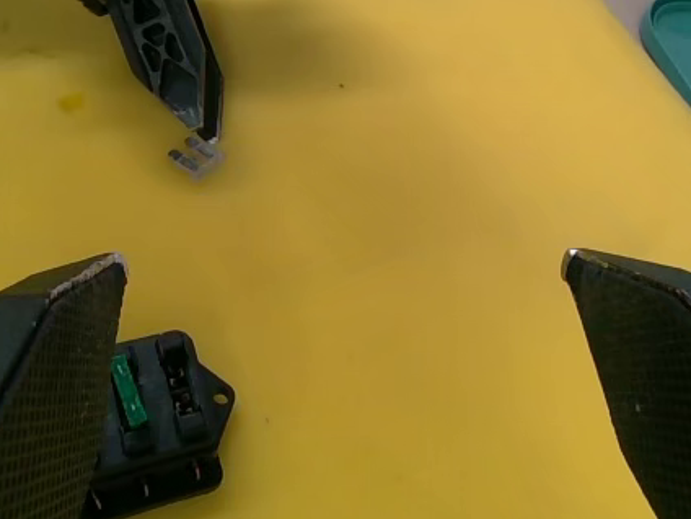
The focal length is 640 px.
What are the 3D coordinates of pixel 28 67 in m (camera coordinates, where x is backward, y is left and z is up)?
(-0.247, 0.130, 0.078)

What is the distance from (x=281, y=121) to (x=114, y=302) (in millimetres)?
183

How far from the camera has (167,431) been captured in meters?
0.171

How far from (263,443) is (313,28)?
20.0 centimetres

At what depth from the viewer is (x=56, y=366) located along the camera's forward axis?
0.236 feet

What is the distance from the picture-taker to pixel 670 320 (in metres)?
0.080

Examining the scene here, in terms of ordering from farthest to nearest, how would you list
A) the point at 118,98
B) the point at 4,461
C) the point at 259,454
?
the point at 118,98, the point at 259,454, the point at 4,461

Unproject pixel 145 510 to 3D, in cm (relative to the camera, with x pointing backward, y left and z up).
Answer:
(-17.9, 5.6, -7.0)

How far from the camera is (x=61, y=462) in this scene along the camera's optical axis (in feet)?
0.243

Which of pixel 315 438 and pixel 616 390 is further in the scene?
pixel 315 438

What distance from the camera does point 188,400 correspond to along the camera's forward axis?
7.01 inches

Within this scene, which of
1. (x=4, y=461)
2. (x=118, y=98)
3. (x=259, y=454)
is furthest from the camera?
(x=118, y=98)

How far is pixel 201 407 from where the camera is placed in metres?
0.178

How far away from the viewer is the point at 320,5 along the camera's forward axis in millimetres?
318

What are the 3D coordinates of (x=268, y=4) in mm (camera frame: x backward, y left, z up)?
(-306, 38, 126)

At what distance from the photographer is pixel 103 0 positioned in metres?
0.245

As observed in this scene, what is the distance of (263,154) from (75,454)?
0.621 feet

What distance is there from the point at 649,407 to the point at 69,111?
0.751 ft

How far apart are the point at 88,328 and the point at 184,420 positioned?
96 millimetres

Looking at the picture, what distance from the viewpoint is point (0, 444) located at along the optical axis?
2.34 inches

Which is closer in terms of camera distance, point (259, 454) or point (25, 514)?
point (25, 514)

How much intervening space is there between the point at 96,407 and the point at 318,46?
0.806 ft
